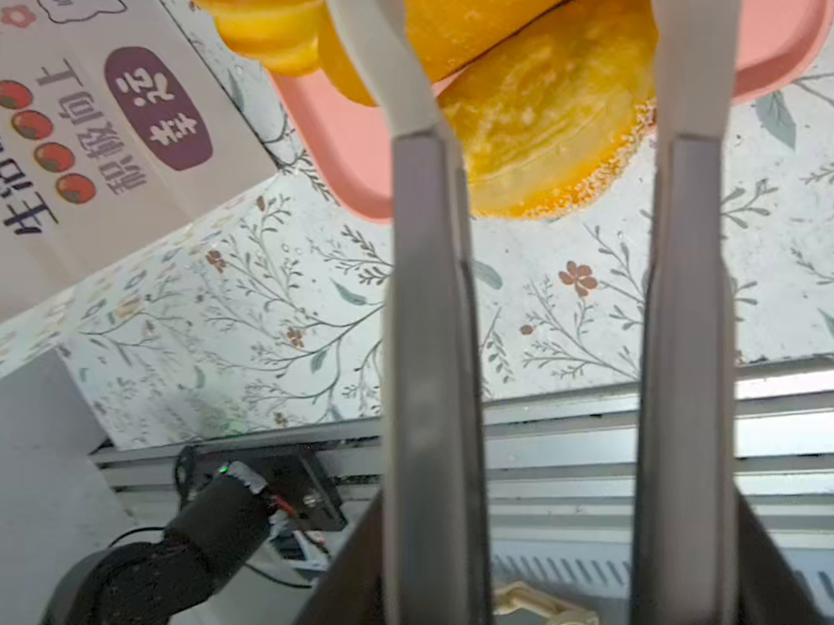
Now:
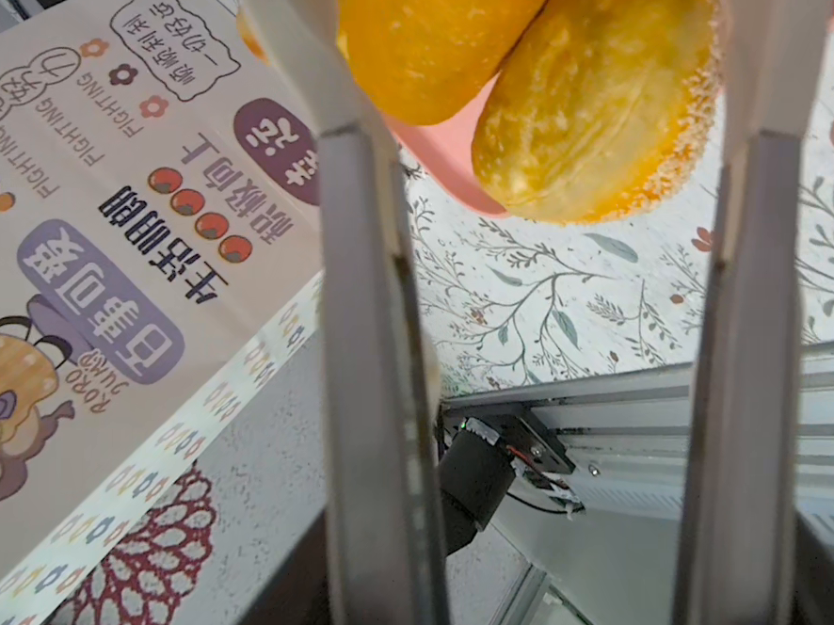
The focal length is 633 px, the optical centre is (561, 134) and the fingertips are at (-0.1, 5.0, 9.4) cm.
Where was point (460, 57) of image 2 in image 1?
[436, 49]
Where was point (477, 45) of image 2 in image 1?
[456, 43]
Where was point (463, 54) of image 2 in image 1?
[441, 47]
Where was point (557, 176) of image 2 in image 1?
[508, 162]
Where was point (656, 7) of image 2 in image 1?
[633, 46]
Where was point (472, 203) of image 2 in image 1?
[351, 205]
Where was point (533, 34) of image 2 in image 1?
[508, 47]
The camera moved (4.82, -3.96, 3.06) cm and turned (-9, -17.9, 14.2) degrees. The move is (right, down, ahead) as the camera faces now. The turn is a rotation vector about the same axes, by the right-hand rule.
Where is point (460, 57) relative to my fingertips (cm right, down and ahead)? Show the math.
Match in image 1: (436, 49)
Lens distortion: small
Without the rotation = (436, 49) rotated by (9, 17.9, -14.2) degrees = (603, -43)
Disparity in x = 603 − 460 = 143 px
Pixels from centre = 603 − 561 = 42 px
Depth = (focal length × move right − pixels from centre × move ahead) / disparity = (633 × 4.82 − 42 × 3.06) / 143 = (3051.06 − 128.52) / 143 = 2922.54 / 143 = 20.4 cm
Right of the camera ≈ -3.3 cm
Down from the camera ≈ -2.3 cm
From the fingertips = (right, down, depth) − fingertips = (-3.3, -2.3, 20.4) − (-0.1, 5.0, 9.4) = (-3.2, -7.3, 11.0) cm
Between the fingers? no
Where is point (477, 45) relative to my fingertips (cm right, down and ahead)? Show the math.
Match in image 1: (456, 43)
Lens distortion: small
Without the rotation = (456, 43) rotated by (9, 17.9, -14.2) degrees = (621, -55)
Disparity in x = 621 − 477 = 144 px
Pixels from centre = 621 − 561 = 60 px
Depth = (focal length × move right − pixels from centre × move ahead) / disparity = (633 × 4.82 − 60 × 3.06) / 144 = (3051.06 − 183.6) / 144 = 2867.46 / 144 = 19.9 cm
Right of the camera ≈ -2.7 cm
Down from the camera ≈ -2.6 cm
From the fingertips = (right, down, depth) − fingertips = (-2.7, -2.6, 19.9) − (-0.1, 5.0, 9.4) = (-2.6, -7.6, 10.5) cm
Between the fingers? no
